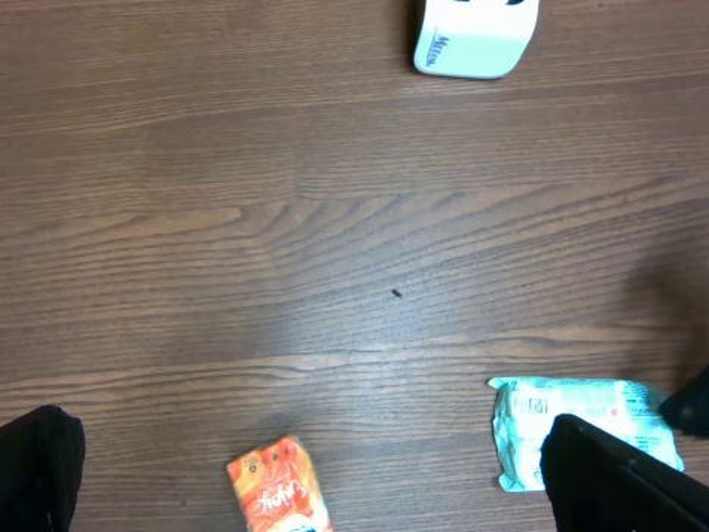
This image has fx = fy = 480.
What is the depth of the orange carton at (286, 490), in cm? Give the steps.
Actual size ≈ 5.3 cm
Edge pixels: (240, 506), (317, 481)
Apparent size = √((317 − 240)² + (506 − 481)²) = 81 px
Distance = focal length × actual size / apparent size = 480 × 5.3 / 81 = 31.4 cm
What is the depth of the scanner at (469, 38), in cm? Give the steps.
Actual size ≈ 9.0 cm
Edge pixels: (416, 38), (531, 38)
Apparent size = 531 − 416 = 115 px
Distance = focal length × actual size / apparent size = 480 × 9.0 / 115 = 37.6 cm
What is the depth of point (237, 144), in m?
0.410
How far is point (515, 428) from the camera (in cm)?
34.4
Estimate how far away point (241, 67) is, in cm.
42.8
